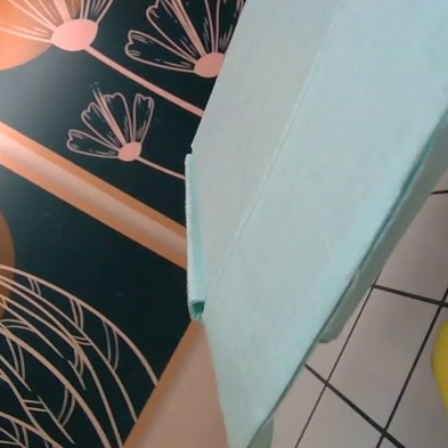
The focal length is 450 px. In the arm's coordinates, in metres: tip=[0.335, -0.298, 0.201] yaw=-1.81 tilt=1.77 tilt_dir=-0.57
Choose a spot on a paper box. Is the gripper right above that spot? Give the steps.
Paper box: at (355, 129)
Where the gripper would land: (231, 353)
Error right in the picture ≈ 0.050 m
Error up in the picture ≈ -0.018 m (measured parallel to the ground, though from here the point appears above the landing spot)
Picture right, in the arm's axes = (cos(yaw), sin(yaw)) = (cos(-1.81), sin(-1.81)) = (-0.237, -0.972)
Picture up, in the arm's axes = (-sin(yaw), cos(yaw)) = (0.972, -0.237)
Move = error right × picture right + error up × picture up = 0.050 × (-0.237, -0.972) + (-0.018) × (0.972, -0.237) = (-0.029, -0.044) m
Goal = tip + move = (0.335, -0.298) + (-0.029, -0.044) = (0.306, -0.342) m
Distance to move = √((-0.029)² + (-0.044)²) = 0.053 m
Lined up (within 0.02 m)? 0.053 ≥ 0.02, so no
